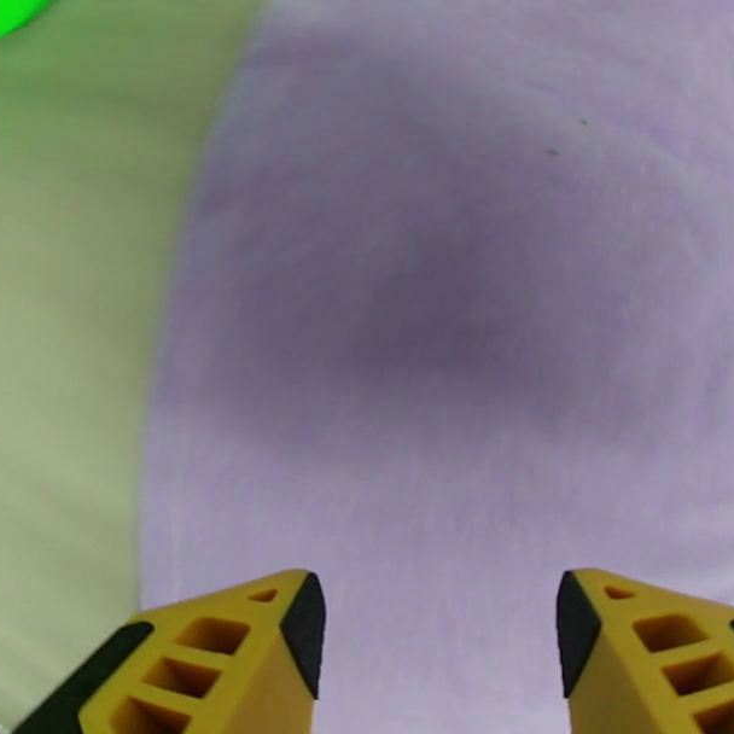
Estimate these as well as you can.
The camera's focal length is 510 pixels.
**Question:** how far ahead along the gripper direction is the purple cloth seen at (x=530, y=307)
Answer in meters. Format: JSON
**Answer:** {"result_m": 0.070}

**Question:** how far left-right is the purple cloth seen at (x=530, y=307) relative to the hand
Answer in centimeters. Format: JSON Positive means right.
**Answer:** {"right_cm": 2.7}

